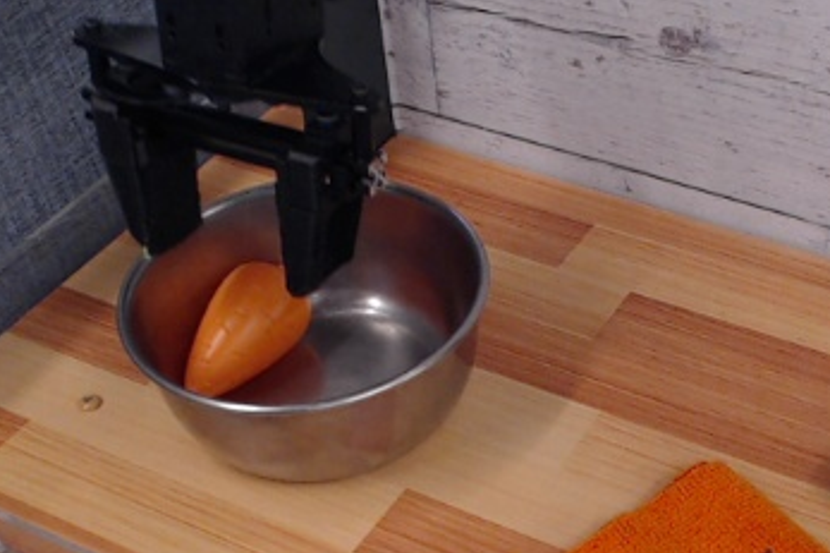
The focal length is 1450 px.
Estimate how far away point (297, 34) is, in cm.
43.0
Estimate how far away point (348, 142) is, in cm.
42.4
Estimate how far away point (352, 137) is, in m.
0.417
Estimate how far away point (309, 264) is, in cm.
43.7
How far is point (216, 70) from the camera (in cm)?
41.2
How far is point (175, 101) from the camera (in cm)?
44.2
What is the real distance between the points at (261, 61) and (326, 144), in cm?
3.0
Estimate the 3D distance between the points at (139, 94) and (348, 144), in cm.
7.0
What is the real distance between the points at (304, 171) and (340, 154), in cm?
1.3
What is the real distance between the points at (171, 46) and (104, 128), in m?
0.040
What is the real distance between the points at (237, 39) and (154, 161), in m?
0.069
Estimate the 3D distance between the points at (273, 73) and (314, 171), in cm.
3.3
